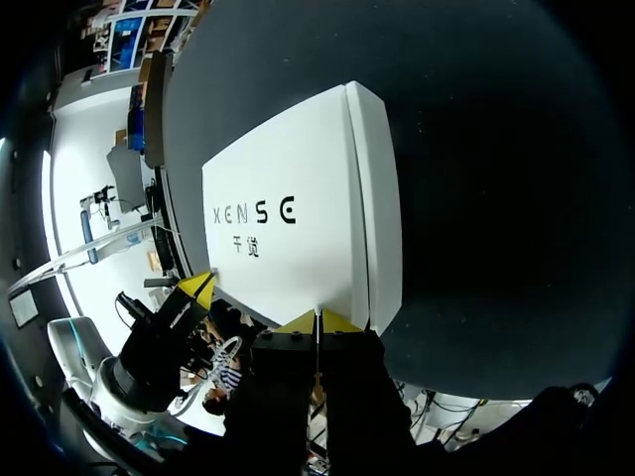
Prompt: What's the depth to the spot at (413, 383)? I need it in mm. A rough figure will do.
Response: 143 millimeters

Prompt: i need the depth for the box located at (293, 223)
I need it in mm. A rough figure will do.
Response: 105 millimeters

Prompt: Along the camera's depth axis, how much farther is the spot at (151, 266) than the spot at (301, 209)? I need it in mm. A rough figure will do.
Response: 2257 millimeters

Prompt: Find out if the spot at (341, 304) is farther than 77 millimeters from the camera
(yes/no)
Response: Yes

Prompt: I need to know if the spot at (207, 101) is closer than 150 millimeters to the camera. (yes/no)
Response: No

